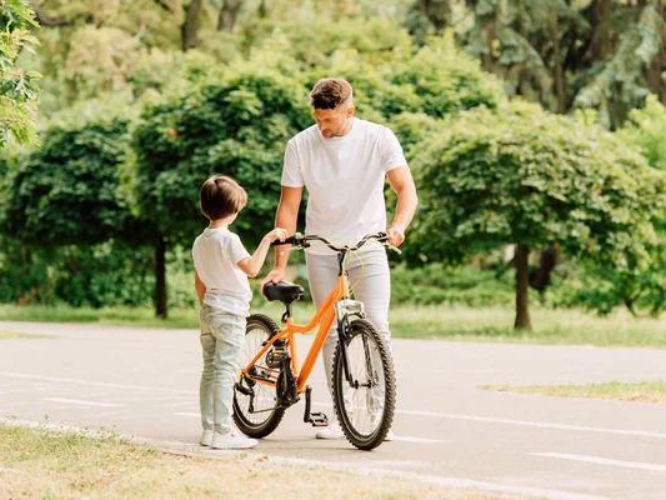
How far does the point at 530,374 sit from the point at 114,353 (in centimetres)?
632

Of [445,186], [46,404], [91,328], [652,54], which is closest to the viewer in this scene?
[46,404]

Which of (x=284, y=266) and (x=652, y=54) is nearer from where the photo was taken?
(x=284, y=266)

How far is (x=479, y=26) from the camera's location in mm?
36924

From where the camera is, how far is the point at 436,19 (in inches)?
1487

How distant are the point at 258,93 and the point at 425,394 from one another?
1575 cm

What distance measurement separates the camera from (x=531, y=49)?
36.8 metres

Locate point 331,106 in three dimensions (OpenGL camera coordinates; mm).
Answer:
(-7, 814, -7626)

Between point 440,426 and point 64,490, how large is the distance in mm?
3359

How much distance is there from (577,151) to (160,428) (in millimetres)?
14529

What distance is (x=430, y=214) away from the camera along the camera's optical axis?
22514 mm

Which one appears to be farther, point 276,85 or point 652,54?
point 652,54

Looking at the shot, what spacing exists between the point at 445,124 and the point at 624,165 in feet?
14.5

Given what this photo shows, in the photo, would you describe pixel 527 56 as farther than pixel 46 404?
Yes

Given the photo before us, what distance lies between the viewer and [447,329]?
24992mm

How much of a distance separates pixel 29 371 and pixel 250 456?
24.7 feet

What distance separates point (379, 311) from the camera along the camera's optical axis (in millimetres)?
7884

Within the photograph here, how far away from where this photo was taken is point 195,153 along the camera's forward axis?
26033mm

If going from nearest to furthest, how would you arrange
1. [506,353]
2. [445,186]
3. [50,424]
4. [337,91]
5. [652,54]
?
[337,91] → [50,424] → [506,353] → [445,186] → [652,54]

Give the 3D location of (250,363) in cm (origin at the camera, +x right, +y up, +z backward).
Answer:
(-52, -71, -838)

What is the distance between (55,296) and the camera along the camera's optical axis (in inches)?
1531

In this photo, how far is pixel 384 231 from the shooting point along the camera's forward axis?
7.58m

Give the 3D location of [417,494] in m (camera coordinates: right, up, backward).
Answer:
(0.37, -1.07, -5.85)
